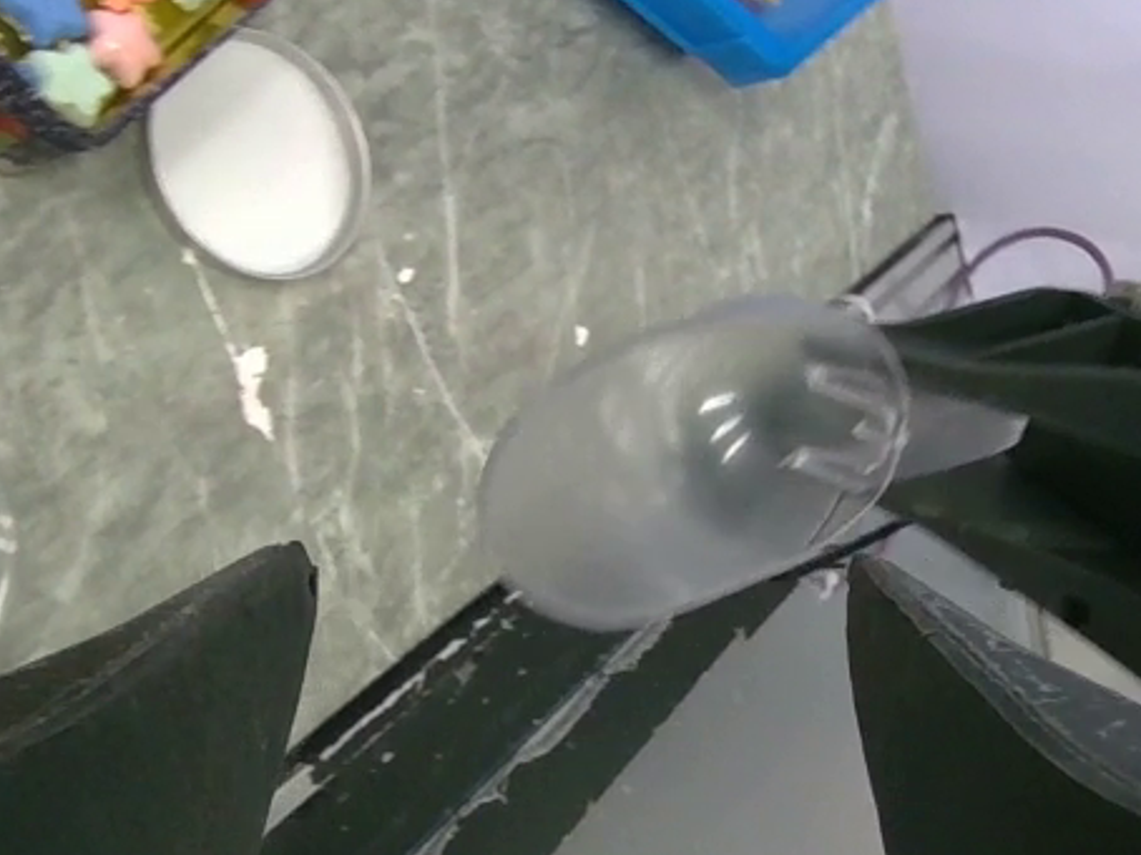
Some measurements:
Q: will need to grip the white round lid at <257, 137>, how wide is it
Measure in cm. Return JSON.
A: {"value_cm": 8.0}
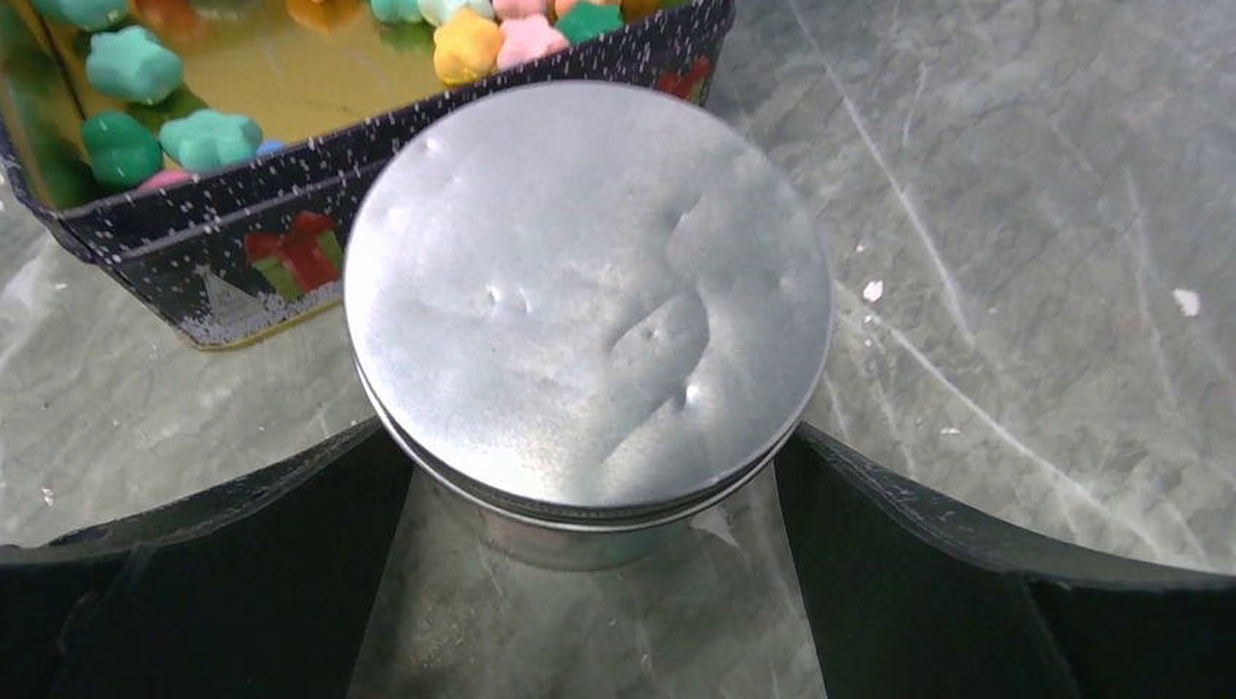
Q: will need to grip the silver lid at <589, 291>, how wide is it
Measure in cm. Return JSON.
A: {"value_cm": 7.9}
